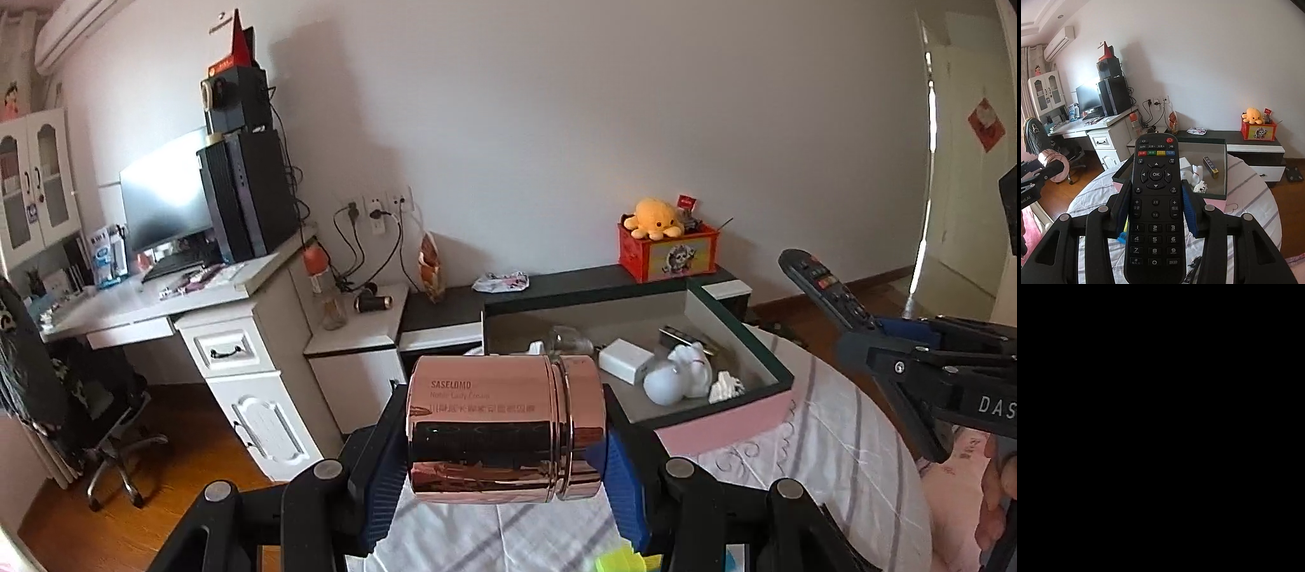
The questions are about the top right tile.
How much extra distance from the camera does the surface at (x=1116, y=160) have compared with the small dark carton at (x=1211, y=167)? Reply in plain English.
I'd say 86.4 centimetres.
Is the black remote control at (x=1155, y=203) at less than 20 centimetres from the camera? Write 1 for yes and 0 for no.
1
Figure out whether the surface at (x=1185, y=65) or the surface at (x=1172, y=233) is nearer the camera. Reply in plain English.
The surface at (x=1172, y=233), by the look of it.
Estimate how far from the lens the surface at (x=1133, y=185) is. Reply in plain English.
I'd say 10.2 centimetres.
How far does the surface at (x=1244, y=105) lie from the point of view of this shot? Reply in plain English.
Estimated at 109.2 centimetres.
How far away does the surface at (x=1242, y=79) sit from the point where this was shot? Reply in plain English.
98.6 centimetres or so.
